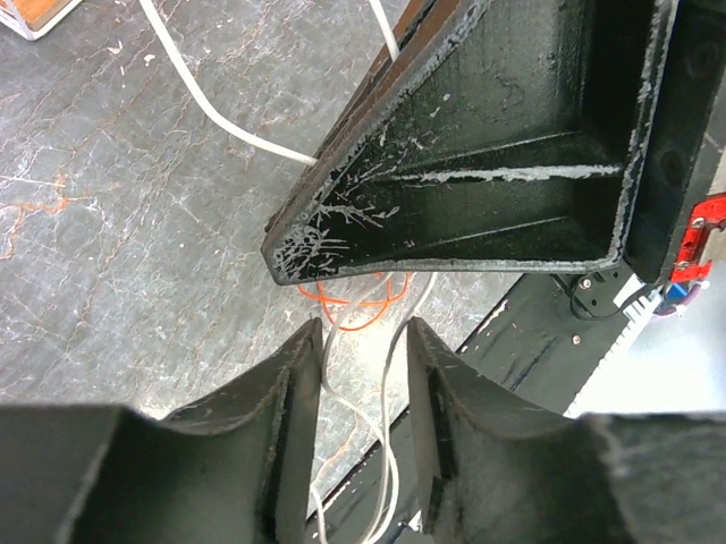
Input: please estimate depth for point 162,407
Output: about 0.320 meters
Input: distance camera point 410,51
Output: about 0.081 meters
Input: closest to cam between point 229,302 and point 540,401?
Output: point 229,302
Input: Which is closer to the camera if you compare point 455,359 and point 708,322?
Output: point 455,359
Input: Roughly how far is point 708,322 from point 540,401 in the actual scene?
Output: about 0.227 meters
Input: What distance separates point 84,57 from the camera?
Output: about 0.339 meters
